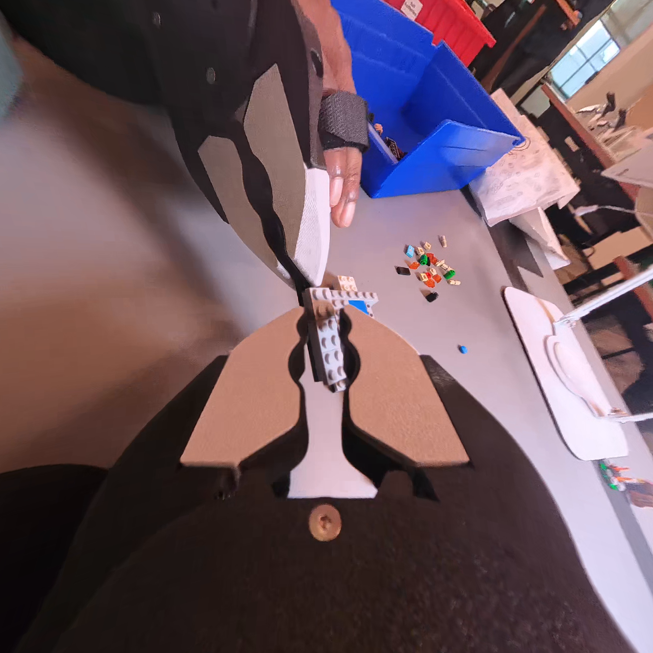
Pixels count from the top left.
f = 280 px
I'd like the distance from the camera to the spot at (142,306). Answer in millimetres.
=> It's roughly 153 millimetres from the lens.
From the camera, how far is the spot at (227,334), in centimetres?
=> The spot at (227,334) sits about 17.1 centimetres away.
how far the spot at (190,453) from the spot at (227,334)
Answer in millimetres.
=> That's roughly 113 millimetres.
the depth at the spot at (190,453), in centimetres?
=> That's 6.4 centimetres.
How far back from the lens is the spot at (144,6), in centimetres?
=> Somewhere near 13.1 centimetres.
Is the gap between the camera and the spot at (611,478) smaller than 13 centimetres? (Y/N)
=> N
